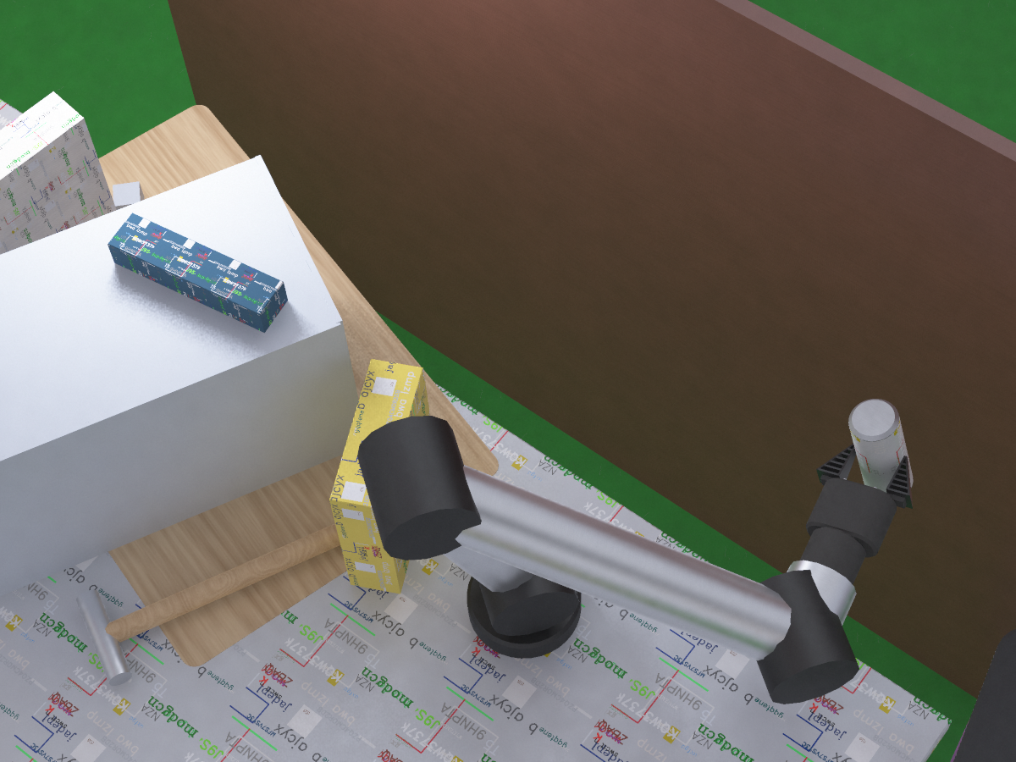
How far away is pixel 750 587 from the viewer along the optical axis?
6.532 ft

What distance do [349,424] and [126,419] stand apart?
298 mm

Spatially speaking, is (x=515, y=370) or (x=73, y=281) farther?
(x=515, y=370)

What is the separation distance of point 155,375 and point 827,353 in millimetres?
858

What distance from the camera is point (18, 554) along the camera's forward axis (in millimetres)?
2181

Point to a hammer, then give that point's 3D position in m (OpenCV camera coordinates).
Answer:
(188,600), at (-0.356, 0.244, 2.197)

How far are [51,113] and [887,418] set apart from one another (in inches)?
39.25

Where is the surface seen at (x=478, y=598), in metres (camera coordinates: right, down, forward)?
(-0.032, 0.239, 2.175)

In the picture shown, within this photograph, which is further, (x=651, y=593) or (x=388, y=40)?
(x=388, y=40)

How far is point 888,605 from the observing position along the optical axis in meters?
2.86

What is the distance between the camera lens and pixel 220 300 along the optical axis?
6.819 feet

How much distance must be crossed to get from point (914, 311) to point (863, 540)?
0.34 metres

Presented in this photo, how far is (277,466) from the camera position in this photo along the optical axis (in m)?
2.27

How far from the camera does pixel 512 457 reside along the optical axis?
230.3 centimetres

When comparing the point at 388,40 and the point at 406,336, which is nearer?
the point at 388,40

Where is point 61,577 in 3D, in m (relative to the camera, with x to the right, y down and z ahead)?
(-0.508, 0.224, 2.245)

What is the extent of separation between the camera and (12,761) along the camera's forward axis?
2135 mm

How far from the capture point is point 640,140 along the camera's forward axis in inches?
93.32
